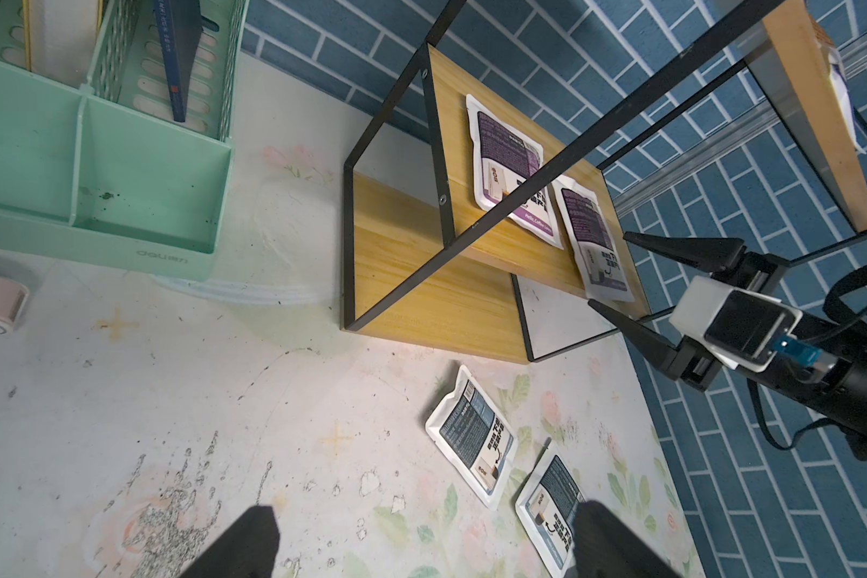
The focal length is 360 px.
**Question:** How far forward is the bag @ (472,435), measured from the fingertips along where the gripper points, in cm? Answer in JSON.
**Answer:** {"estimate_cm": 23.6}

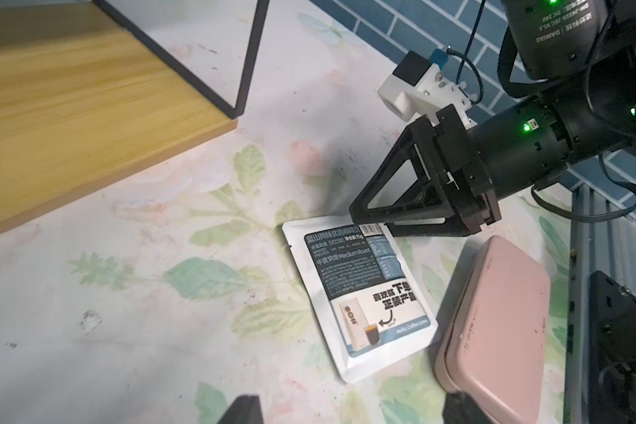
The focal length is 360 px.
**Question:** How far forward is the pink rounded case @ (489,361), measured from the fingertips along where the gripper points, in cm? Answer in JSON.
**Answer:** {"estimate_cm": 11.6}

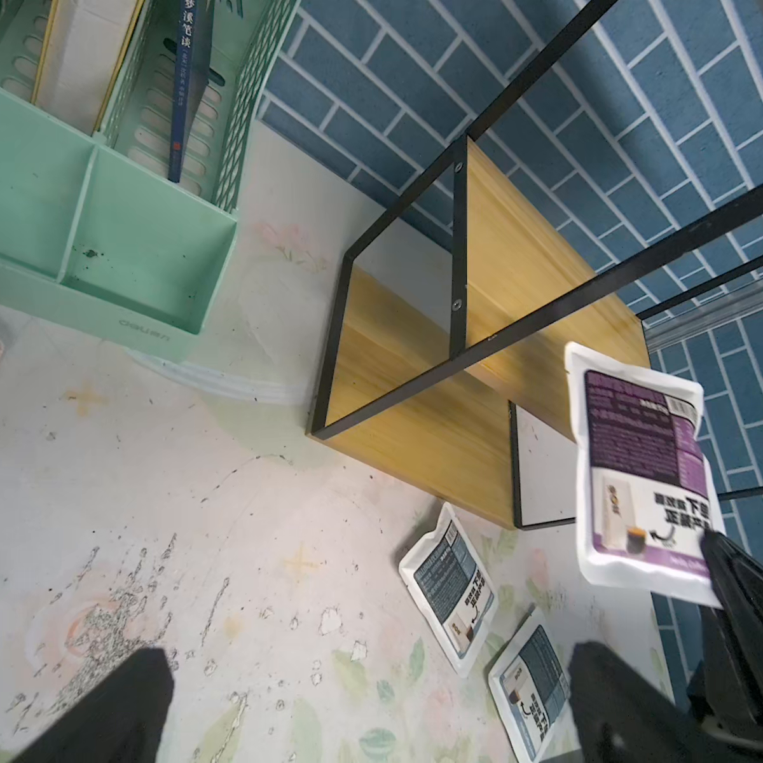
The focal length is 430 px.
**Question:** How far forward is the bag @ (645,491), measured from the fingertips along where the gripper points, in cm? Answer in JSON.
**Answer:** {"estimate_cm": 12.5}

